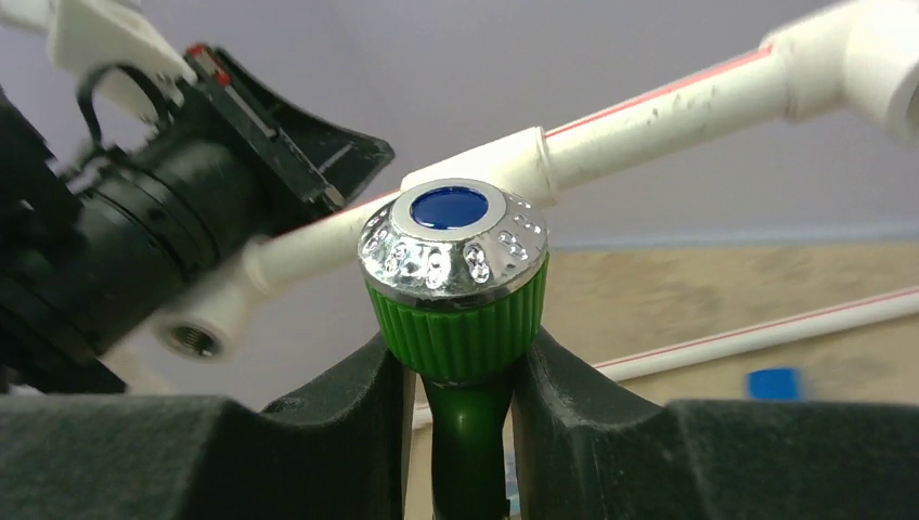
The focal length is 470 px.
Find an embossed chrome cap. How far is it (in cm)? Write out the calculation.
Pixel: (451, 249)
Edges: (359, 244), (546, 244)
Span in pixels = 546 − 359 = 187 px
Physical span ≈ 3.7 cm
Distance from the camera = focal length × physical span / span in pixels = 470 × 3.7 / 187 = 9.3 cm
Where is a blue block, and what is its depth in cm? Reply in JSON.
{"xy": [774, 384], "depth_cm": 44.8}
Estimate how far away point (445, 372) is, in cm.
9.8
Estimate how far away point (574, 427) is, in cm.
6.3
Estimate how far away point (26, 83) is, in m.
0.422
